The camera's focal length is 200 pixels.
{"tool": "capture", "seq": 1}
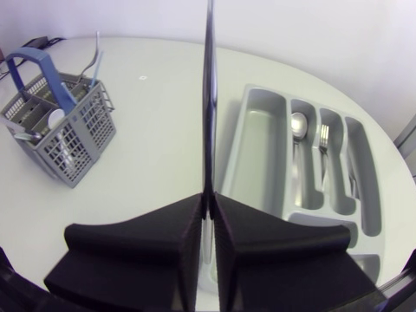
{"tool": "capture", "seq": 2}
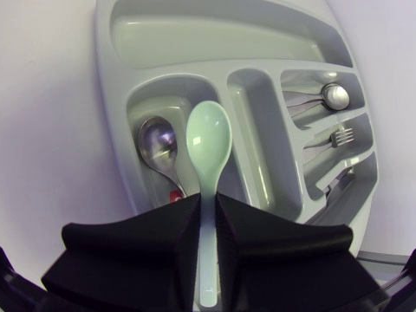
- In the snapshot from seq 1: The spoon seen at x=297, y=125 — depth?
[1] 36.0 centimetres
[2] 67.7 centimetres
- 1
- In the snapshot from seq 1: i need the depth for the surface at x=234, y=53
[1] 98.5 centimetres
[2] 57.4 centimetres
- 2
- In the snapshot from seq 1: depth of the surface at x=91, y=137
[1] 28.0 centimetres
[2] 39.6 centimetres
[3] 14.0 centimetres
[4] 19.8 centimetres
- 1
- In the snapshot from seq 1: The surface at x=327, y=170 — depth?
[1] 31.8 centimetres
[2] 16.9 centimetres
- 1
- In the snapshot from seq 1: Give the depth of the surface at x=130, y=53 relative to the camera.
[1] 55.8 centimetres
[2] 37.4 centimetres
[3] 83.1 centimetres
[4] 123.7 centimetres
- 1
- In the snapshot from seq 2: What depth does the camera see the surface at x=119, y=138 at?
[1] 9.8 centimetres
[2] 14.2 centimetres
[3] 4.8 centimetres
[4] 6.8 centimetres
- 1
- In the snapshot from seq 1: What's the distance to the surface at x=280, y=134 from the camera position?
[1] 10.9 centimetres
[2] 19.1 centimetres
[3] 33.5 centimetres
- 3
